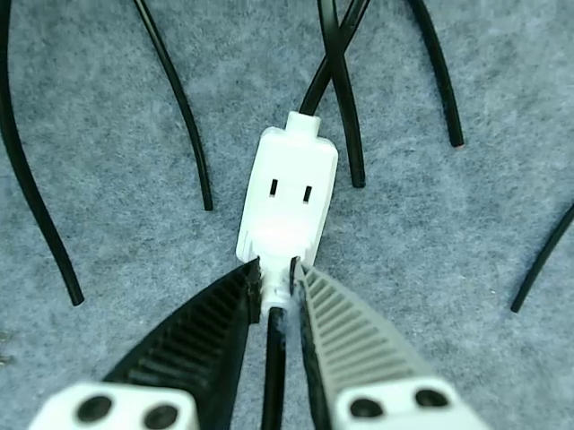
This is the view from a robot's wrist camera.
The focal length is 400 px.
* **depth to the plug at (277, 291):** 0.134 metres.
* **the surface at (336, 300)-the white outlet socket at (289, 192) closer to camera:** The surface at (336, 300).
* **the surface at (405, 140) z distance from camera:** 0.153 metres.
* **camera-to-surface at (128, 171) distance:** 0.158 metres.
